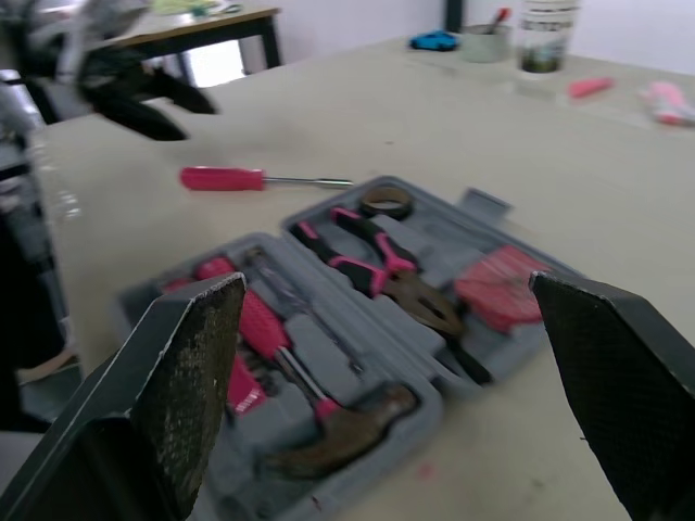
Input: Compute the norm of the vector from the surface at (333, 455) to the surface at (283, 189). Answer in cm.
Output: 27.8
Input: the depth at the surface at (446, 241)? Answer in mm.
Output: 313
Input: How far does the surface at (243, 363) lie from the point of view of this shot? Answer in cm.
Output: 23.2
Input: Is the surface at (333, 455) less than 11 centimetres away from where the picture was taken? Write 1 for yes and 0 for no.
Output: 0
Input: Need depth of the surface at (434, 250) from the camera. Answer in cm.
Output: 30.4
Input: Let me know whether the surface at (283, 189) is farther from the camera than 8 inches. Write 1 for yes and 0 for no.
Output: 1
